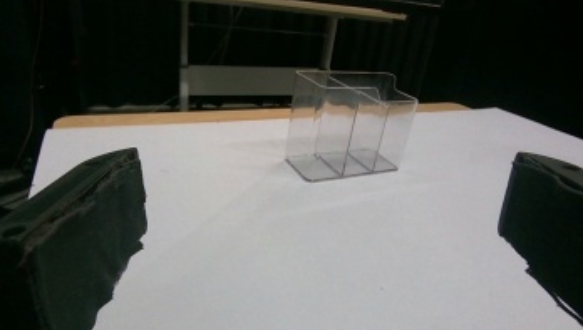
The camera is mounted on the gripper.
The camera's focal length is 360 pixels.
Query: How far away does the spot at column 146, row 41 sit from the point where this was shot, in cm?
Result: 200.9 cm
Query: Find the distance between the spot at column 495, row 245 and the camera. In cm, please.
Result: 32.2 cm
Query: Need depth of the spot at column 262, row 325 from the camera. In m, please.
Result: 0.218 m
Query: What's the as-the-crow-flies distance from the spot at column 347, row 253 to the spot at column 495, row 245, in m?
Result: 0.140 m
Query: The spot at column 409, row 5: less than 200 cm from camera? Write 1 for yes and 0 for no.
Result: 1
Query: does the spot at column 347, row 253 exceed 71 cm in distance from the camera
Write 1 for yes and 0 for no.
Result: 0
